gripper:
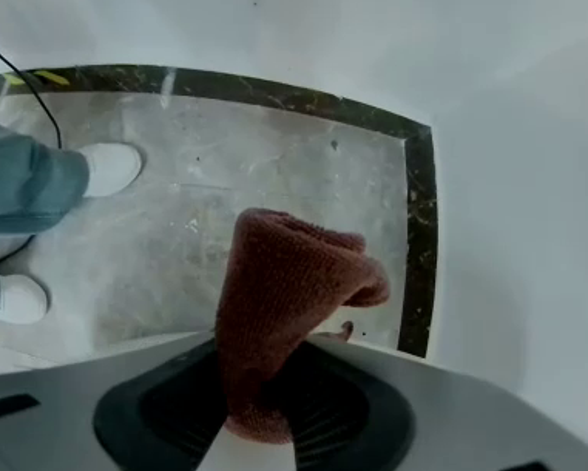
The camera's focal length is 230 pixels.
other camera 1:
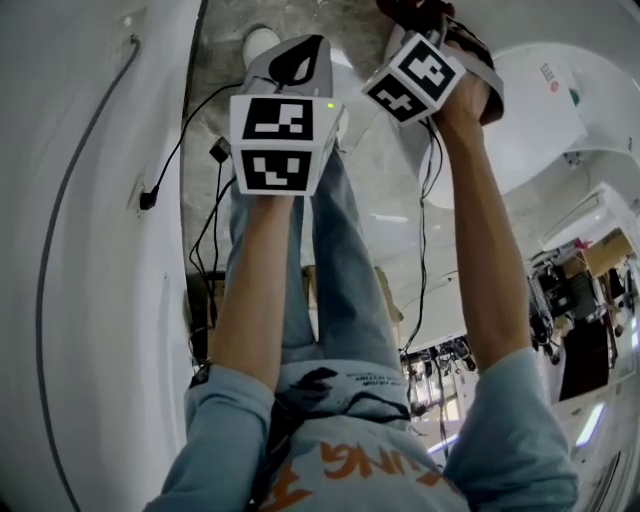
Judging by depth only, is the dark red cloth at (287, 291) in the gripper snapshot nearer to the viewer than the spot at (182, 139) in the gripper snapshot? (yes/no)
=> Yes
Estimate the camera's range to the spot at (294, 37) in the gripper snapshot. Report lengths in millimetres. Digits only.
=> 313
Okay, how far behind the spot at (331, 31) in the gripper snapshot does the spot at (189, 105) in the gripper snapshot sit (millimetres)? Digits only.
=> 121
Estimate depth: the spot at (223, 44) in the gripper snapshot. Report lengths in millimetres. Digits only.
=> 310
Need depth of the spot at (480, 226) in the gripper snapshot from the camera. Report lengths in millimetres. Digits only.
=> 422
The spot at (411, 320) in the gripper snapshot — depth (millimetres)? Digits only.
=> 571
